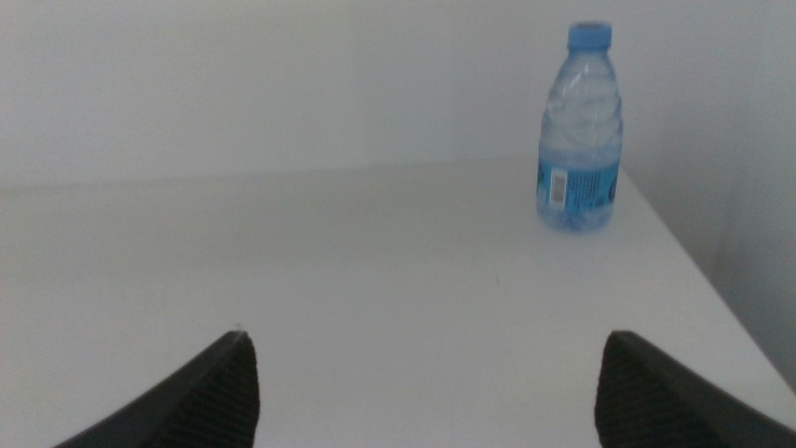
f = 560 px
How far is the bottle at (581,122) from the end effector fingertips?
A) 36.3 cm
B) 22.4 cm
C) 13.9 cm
A)
